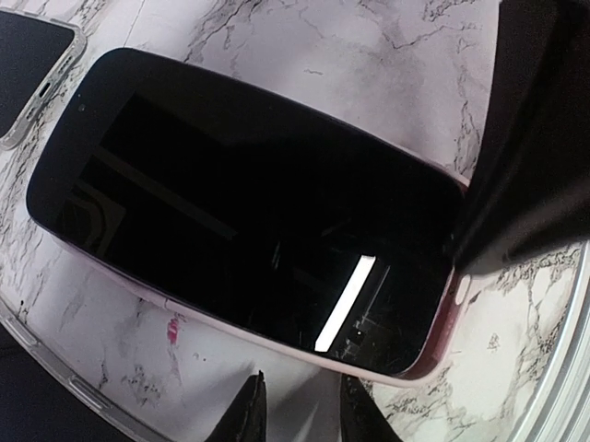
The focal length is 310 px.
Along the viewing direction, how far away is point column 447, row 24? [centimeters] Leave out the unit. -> 12.6
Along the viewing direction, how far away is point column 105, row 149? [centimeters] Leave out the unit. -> 8.6
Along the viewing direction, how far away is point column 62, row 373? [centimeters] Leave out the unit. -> 8.6
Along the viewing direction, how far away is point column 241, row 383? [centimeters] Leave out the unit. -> 9.6
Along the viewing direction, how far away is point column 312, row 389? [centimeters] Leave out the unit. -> 9.6
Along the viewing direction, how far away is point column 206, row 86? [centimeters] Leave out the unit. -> 9.1
